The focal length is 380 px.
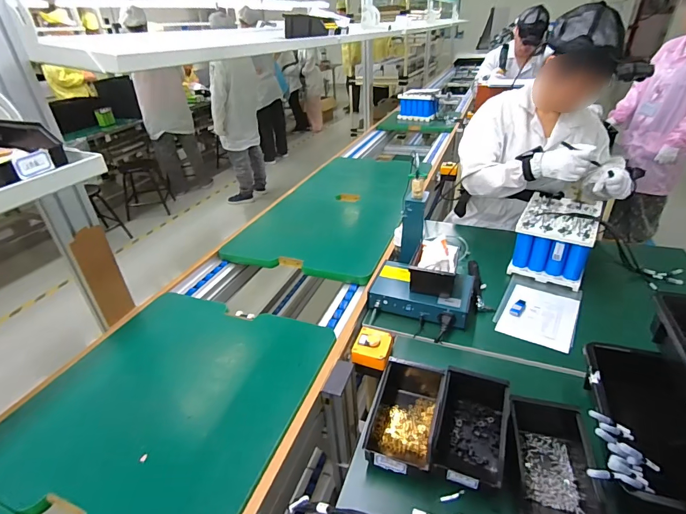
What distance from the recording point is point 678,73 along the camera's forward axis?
1.95 m

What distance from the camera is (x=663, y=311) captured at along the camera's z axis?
2.119ft

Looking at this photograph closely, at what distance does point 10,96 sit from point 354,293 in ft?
2.55

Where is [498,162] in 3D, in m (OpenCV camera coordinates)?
(0.462, -0.282, 1.121)

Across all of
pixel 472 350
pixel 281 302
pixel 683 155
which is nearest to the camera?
pixel 472 350

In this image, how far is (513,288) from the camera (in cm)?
99.0

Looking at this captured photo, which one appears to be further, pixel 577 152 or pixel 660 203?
pixel 660 203

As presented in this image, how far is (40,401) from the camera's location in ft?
2.26

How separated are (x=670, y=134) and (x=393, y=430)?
7.720ft

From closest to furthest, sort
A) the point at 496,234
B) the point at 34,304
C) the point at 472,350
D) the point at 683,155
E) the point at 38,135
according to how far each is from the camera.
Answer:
1. the point at 38,135
2. the point at 472,350
3. the point at 496,234
4. the point at 683,155
5. the point at 34,304

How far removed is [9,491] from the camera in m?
0.56

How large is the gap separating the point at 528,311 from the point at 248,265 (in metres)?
0.80

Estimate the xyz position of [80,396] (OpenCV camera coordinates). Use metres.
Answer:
(-0.479, 0.254, 0.686)

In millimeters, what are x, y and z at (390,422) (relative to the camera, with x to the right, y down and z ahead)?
(86, 297, 675)

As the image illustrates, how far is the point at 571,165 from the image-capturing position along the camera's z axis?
37.81 inches

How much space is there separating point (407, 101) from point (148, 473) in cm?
246.1

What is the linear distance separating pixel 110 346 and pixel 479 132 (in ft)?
3.75

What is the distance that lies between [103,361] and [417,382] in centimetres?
63.8

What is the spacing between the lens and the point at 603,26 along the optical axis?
939 millimetres

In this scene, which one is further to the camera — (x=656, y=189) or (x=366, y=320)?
(x=656, y=189)

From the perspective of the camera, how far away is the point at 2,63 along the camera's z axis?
2.035ft

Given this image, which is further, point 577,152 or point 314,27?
point 314,27

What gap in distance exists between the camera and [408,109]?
99.37 inches
